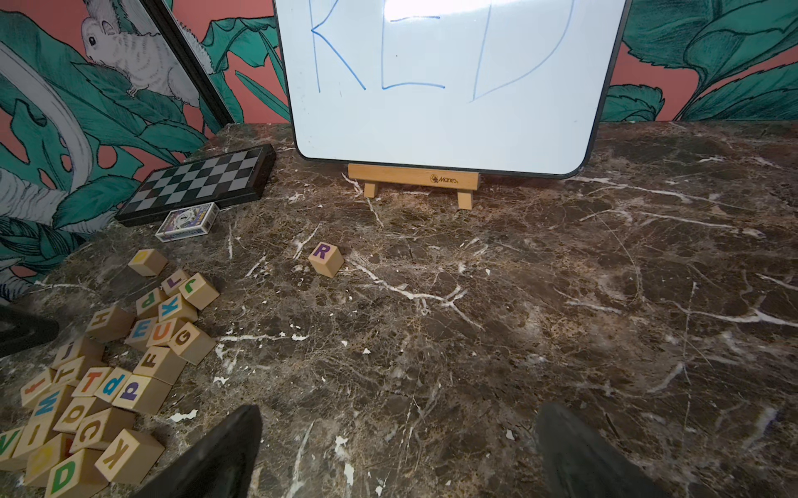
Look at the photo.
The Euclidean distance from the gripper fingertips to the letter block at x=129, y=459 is 12.1 inches.
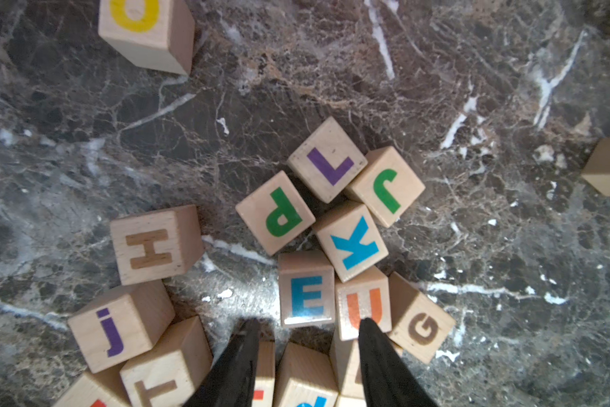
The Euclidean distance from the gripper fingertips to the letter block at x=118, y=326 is 3.5 inches.
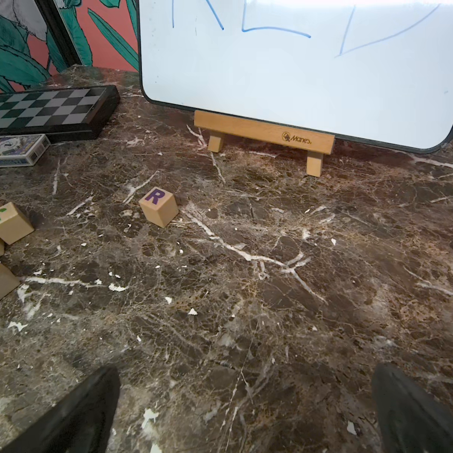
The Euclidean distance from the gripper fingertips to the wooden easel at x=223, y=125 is 12.5 inches.
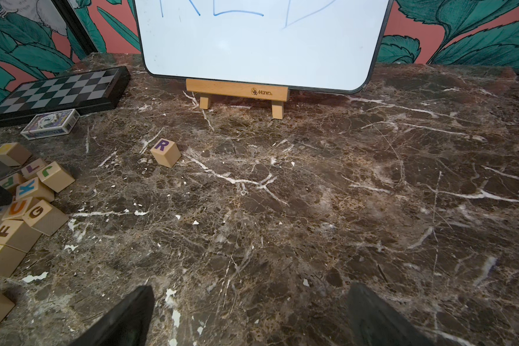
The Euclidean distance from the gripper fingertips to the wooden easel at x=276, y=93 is 11.9 inches.
